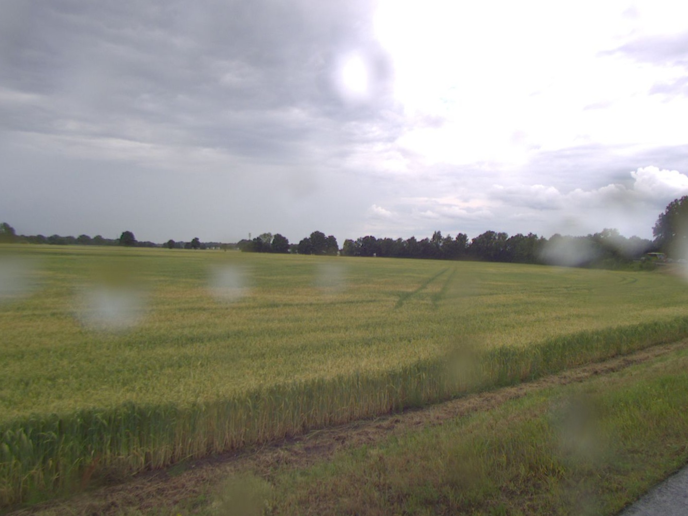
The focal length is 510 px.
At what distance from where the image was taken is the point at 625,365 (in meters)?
11.2

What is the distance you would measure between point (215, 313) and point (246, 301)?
14.0 feet

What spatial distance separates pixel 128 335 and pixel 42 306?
306 inches

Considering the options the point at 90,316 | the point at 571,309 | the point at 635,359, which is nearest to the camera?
the point at 635,359

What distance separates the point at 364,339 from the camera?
11.6 metres

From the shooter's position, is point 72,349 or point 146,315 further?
point 146,315

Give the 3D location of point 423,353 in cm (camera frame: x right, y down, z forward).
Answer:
(147, 170, 938)

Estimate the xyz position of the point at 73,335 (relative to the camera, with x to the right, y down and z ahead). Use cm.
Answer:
(-611, 168, 1173)

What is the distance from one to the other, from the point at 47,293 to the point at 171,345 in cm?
1609

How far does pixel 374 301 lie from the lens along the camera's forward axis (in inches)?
925

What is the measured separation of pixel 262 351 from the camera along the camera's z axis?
9.94 m

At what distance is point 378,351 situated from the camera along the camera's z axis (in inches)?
402

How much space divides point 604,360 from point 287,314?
31.3 ft

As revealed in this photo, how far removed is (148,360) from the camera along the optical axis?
8.91m

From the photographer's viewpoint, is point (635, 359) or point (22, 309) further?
point (22, 309)

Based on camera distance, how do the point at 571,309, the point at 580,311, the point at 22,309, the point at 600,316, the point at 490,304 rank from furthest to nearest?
the point at 490,304 > the point at 571,309 > the point at 580,311 > the point at 600,316 > the point at 22,309

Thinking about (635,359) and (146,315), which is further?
(146,315)

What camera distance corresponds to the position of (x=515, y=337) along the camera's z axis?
12.4 metres

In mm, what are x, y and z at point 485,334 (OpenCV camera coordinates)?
(3697, 1909, 13284)

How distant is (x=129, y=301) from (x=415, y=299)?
42.8ft

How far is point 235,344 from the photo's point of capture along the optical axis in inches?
425

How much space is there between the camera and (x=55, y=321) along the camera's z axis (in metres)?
14.3

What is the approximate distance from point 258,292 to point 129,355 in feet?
61.3
